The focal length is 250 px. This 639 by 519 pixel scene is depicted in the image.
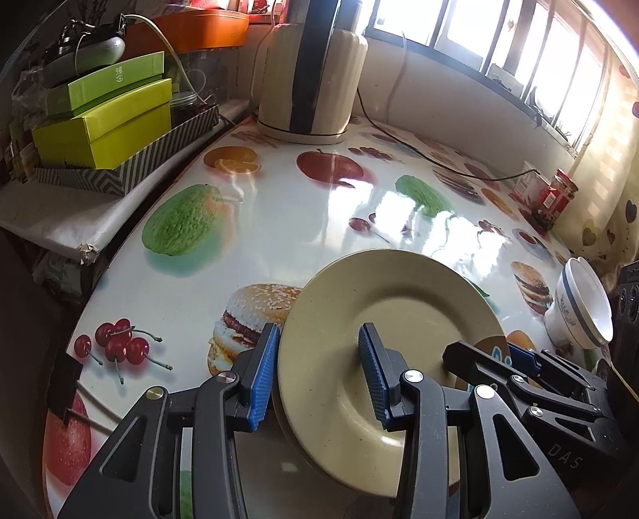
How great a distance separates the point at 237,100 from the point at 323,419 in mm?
596

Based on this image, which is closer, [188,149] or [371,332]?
[371,332]

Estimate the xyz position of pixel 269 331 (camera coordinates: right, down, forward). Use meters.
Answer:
(-0.023, 0.030, 0.112)

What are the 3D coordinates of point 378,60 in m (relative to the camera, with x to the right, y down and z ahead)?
(0.129, -0.439, 0.371)

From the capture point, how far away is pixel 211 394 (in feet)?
0.218

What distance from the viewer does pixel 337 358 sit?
0.376 ft

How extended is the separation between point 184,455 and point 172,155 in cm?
32.5

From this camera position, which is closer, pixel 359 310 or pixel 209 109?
pixel 359 310

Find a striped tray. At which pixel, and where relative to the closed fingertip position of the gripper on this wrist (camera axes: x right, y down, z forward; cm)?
(158,154), offset (-19.2, -17.1, 9.7)

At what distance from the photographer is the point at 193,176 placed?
0.740ft

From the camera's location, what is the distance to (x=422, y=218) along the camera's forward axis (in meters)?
0.250

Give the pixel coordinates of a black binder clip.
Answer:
(64,383)

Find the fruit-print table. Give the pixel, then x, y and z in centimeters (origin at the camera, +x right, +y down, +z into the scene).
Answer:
[280, 224], at (-3.1, -3.6, 20.2)

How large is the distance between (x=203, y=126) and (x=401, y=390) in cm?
39.5

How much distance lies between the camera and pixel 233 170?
0.791 feet

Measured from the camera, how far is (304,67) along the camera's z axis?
0.224m

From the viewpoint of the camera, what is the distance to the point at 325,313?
125 mm

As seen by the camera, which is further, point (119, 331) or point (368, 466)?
point (119, 331)

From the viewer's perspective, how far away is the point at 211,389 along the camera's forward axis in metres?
0.069

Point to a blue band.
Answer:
(579, 308)

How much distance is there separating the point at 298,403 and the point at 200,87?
0.493m
